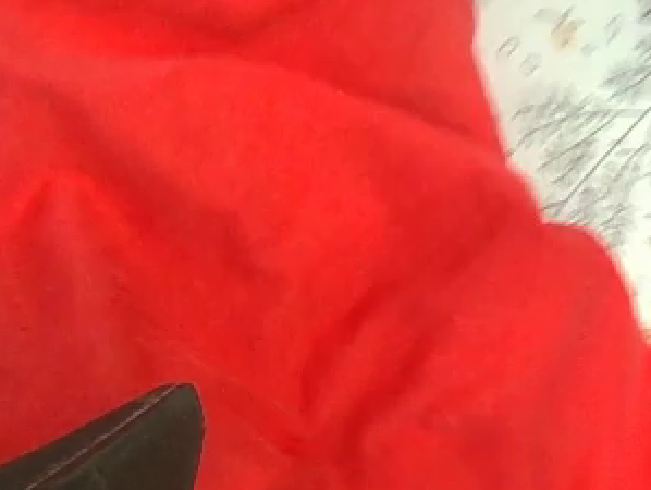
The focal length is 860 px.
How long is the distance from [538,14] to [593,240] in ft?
0.319

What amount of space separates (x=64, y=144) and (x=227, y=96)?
0.046 meters

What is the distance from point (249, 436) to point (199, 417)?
0.276ft

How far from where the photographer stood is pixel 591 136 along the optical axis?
1.097 feet

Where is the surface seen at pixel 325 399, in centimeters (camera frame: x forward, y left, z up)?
(24.7, 0.0, -4.5)

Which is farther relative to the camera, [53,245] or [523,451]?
[523,451]

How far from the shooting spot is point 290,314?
0.809 feet

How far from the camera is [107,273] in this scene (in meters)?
0.234

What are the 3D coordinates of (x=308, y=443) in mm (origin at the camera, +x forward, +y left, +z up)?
(243, 5, -56)

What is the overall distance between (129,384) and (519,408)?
0.119 m

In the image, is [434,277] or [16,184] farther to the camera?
[434,277]

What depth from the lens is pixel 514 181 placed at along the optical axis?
0.898ft

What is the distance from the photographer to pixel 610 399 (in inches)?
11.16

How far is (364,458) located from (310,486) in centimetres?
1.9

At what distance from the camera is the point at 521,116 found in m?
0.320

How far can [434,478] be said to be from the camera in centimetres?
25.5

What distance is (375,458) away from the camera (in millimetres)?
250

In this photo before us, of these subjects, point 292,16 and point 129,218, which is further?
point 292,16

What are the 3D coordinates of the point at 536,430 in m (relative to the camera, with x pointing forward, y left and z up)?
(0.270, -0.069, -0.060)

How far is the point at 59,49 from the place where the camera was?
0.767 feet

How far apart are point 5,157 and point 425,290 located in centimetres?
11.8
